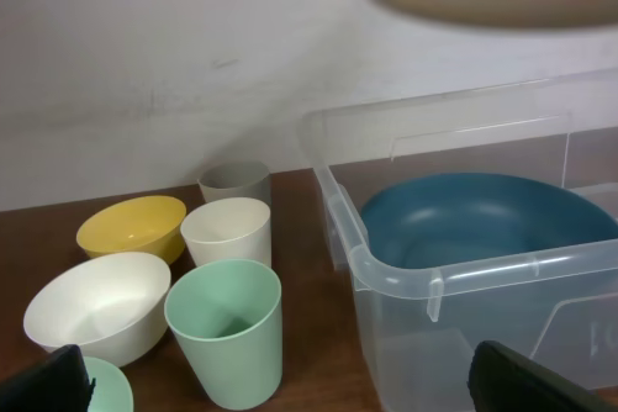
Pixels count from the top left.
Prompt: When the blue bowl @ 445,220 is moved over to the container @ 574,302, does it end up farther from the camera or closer to it?
Response: closer

Prompt: Does the width of the green cup exceed 34 millimetres? Reply YES or NO.
Response: YES

Prompt: Given that the container @ 574,302 won't move, must the green cup go left or right to reach it?
Response: right

Prompt: Does sliding the green cup across to the container @ 574,302 bring it closer to the camera or take it farther from the camera?
Response: closer

Prompt: Seen in the photo, is the green cup positioned left or right of the blue bowl @ 445,220?
Response: left

Prompt: In the image, should the container @ 574,302 move up or down to reach the blue bowl @ 445,220?
Response: up

Prompt: Considering only the image's vertical axis, to reach the blue bowl @ 445,220, which way does the green cup need to move?
Response: up

